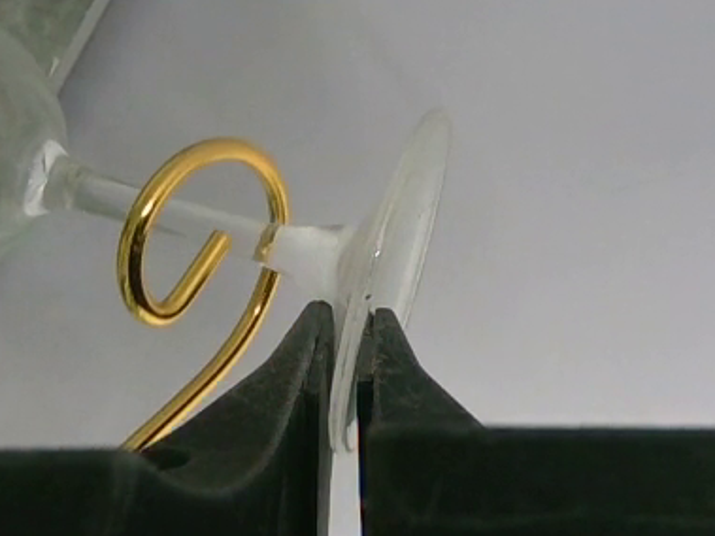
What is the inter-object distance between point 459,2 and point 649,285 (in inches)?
7.89

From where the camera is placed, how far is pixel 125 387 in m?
0.432

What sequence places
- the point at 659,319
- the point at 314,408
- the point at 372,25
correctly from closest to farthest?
1. the point at 314,408
2. the point at 659,319
3. the point at 372,25

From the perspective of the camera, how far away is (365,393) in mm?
100

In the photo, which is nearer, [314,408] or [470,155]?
[314,408]

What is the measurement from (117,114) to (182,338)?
0.154m

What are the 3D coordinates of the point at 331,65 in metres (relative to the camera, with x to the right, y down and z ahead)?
(-0.016, -0.124, 0.448)

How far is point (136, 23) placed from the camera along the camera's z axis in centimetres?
48.6

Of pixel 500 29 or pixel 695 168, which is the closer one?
pixel 695 168

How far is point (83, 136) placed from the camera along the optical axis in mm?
473

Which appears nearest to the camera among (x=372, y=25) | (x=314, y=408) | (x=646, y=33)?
(x=314, y=408)

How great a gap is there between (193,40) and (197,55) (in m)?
0.012

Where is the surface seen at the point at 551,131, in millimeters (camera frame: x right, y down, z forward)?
(108, -76, 406)

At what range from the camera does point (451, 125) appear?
0.420 meters

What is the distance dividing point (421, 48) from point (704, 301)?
0.213 metres

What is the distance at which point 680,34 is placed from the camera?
0.400 metres

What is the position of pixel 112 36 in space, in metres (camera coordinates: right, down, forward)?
(-0.162, -0.153, 0.486)

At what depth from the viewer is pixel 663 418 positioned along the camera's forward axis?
36.0 cm

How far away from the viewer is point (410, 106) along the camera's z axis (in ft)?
1.408

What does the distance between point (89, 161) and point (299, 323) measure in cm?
37.6

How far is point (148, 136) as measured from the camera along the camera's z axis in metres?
0.465

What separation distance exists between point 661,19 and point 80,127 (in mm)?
360

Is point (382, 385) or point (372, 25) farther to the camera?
point (372, 25)
